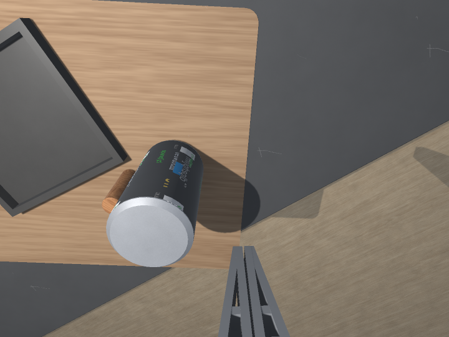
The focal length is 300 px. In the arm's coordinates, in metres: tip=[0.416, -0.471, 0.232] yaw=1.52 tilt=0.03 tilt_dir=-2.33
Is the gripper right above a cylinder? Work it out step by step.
Cylinder: at (117, 190)
Where the gripper would land: (231, 114)
Gap right in the image: about -0.113 m
Gap up in the image: about -0.062 m
Image right, in the arm's axes = (cos(yaw), sin(yaw)) = (cos(1.52), sin(1.52)) = (0.051, 0.999)
Image up, in the arm's axes = (-sin(yaw), cos(yaw)) = (-0.999, 0.051)
Move = gap right * image right + gap up * image up = -0.113 * (0.051, 0.999) + (-0.062) * (-0.999, 0.051) = (0.056, -0.116) m
New position = tip + move = (0.416, -0.471) + (0.056, -0.116) = (0.472, -0.587) m
Distance to move = sqrt(0.056^2 + (-0.116)^2) = 0.129 m
Lined up (within 0.02 m)? 0.129 >= 0.02, so no
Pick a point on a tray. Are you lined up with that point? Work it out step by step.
Tray: at (45, 124)
Where the gripper would land: (231, 114)
Gap right in the image: about -0.194 m
Gap up in the image: about -0.008 m
Image right, in the arm's axes = (cos(yaw), sin(yaw)) = (cos(1.52), sin(1.52)) = (0.051, 0.999)
Image up, in the arm's axes = (-sin(yaw), cos(yaw)) = (-0.999, 0.051)
Move = gap right * image right + gap up * image up = -0.194 * (0.051, 0.999) + (-0.008) * (-0.999, 0.051) = (-0.002, -0.194) m
New position = tip + move = (0.416, -0.471) + (-0.002, -0.194) = (0.414, -0.665) m
Distance to move = sqrt((-0.002)^2 + (-0.194)^2) = 0.194 m
Lined up (within 0.02 m)? 0.194 >= 0.02, so no
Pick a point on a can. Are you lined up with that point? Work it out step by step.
Can: at (158, 206)
Where the gripper would land: (231, 114)
Gap right in the image: about -0.054 m
Gap up in the image: about -0.032 m
Image right, in the arm's axes = (cos(yaw), sin(yaw)) = (cos(1.52), sin(1.52)) = (0.051, 0.999)
Image up, in the arm's axes = (-sin(yaw), cos(yaw)) = (-0.999, 0.051)
Move = gap right * image right + gap up * image up = -0.054 * (0.051, 0.999) + (-0.032) * (-0.999, 0.051) = (0.029, -0.056) m
New position = tip + move = (0.416, -0.471) + (0.029, -0.056) = (0.445, -0.527) m
Distance to move = sqrt(0.029^2 + (-0.056)^2) = 0.063 m
Lined up (within 0.02 m)? 0.063 >= 0.02, so no
